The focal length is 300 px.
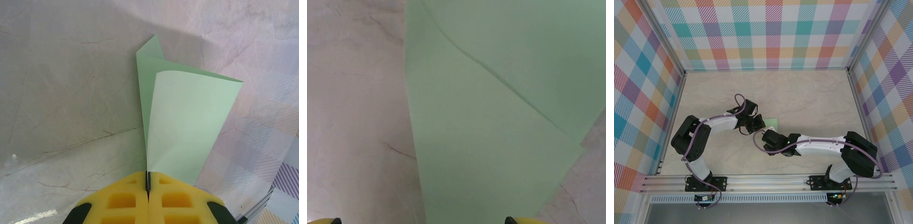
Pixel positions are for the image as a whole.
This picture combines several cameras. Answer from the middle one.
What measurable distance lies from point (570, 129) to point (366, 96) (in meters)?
0.096

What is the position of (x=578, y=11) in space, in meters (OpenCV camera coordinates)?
(0.054, -0.045, 0.144)

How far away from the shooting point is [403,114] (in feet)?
0.455

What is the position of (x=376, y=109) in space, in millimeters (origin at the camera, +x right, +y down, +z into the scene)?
(-37, -1, 137)

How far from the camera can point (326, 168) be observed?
0.131m

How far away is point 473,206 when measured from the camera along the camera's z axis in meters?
0.138

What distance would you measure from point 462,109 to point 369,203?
60mm

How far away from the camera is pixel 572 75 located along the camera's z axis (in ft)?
0.483

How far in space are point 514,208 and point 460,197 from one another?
0.025m

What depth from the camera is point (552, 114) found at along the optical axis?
14.6 centimetres

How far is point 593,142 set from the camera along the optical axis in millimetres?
150

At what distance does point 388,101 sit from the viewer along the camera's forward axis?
13.8cm

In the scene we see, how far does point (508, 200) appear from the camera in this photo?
5.56 inches

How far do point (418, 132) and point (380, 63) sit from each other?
1.45 inches
